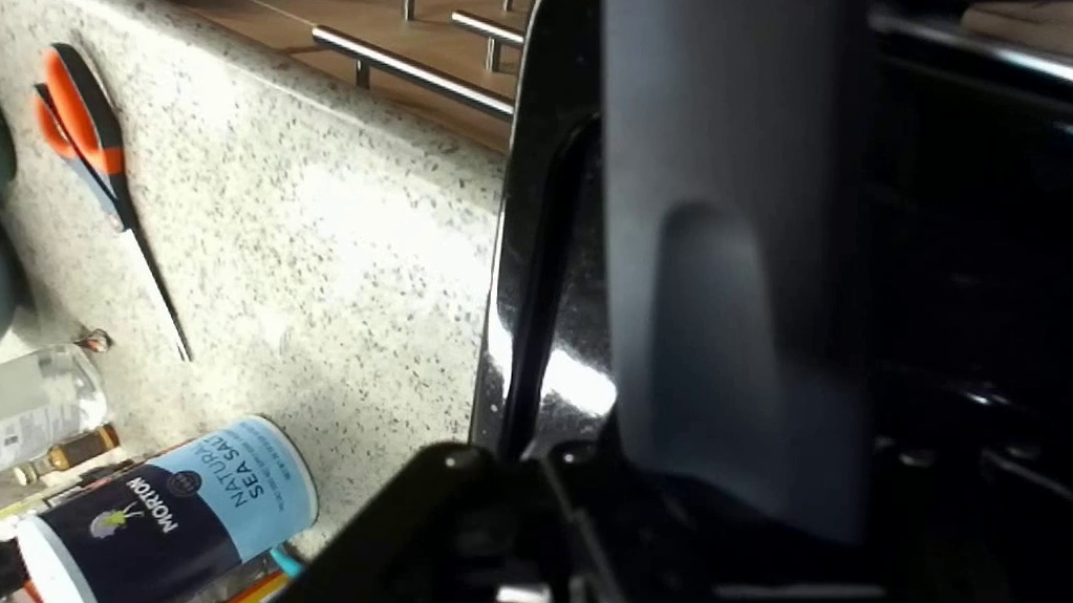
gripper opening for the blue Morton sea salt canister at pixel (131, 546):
78 mm.
